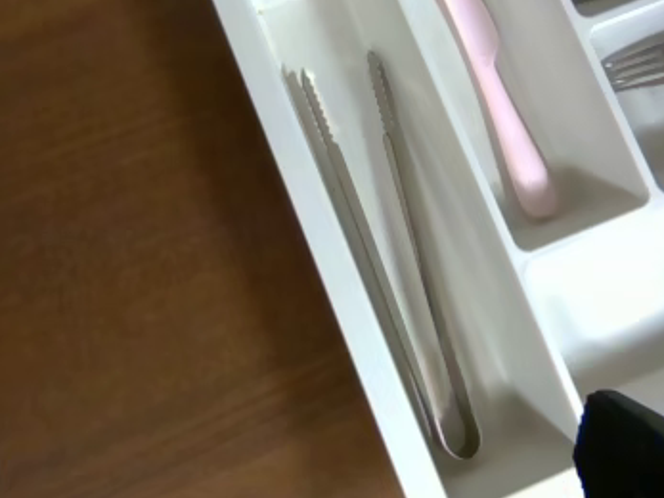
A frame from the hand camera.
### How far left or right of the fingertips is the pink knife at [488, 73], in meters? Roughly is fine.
0.12 meters right

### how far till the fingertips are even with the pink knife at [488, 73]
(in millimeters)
294 millimeters

